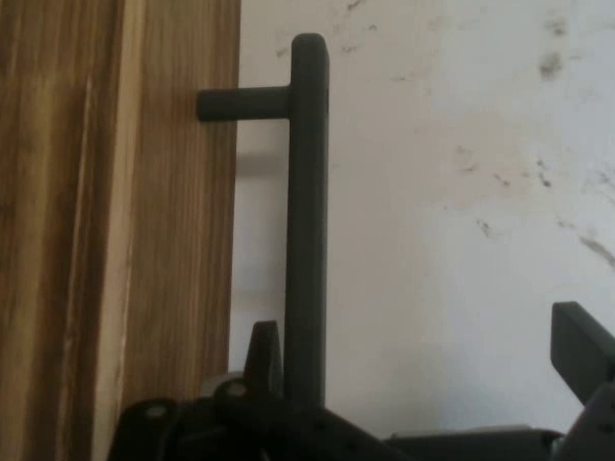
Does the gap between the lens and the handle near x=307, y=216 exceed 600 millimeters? no
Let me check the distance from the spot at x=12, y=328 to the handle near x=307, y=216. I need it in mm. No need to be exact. ~115 millimeters
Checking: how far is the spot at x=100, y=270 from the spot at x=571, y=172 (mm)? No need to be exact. ~219 millimeters
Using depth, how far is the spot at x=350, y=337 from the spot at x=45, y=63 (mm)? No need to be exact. ~182 millimeters
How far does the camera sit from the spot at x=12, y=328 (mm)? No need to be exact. ~178 millimeters
